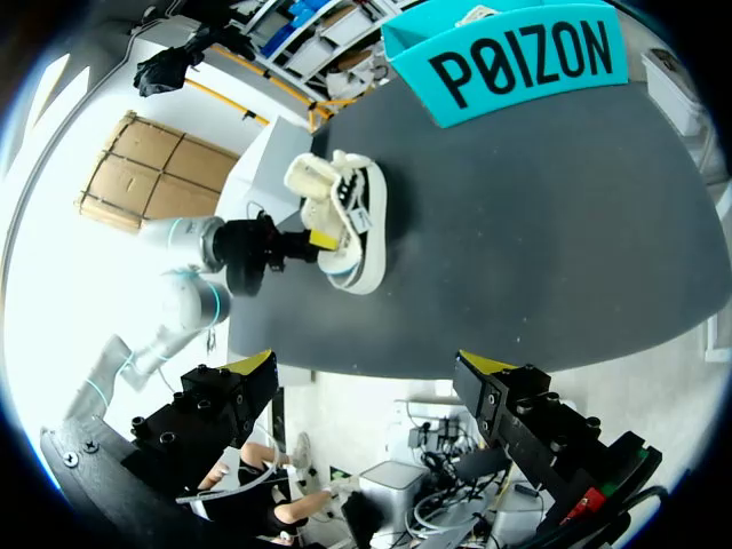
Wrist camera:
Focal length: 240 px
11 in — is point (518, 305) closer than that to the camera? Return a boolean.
true
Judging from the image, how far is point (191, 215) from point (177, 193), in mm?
About 188 mm apart.
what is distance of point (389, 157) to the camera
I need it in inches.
Roughly 16.1 in from the viewpoint.
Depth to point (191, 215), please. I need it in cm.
I'd say 119.8 cm.
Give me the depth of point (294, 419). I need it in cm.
Somewhere near 149.4 cm.
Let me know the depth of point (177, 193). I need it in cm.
Depth: 112.9 cm.
